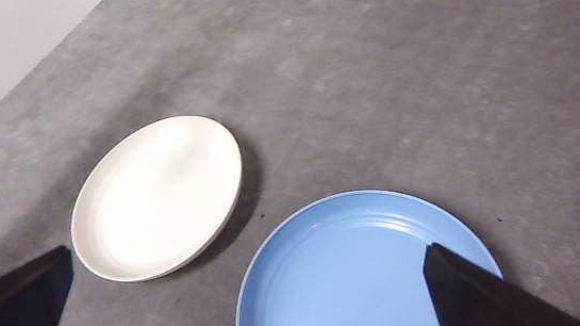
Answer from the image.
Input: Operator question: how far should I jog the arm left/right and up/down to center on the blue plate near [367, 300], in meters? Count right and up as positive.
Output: [0.09, -0.18]
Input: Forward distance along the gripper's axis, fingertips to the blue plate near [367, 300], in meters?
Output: 0.20
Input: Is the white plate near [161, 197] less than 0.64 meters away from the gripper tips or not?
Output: Yes.
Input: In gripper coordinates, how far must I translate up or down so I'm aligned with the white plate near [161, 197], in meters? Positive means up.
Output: -0.17
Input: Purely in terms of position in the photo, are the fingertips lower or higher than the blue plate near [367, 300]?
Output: Higher.
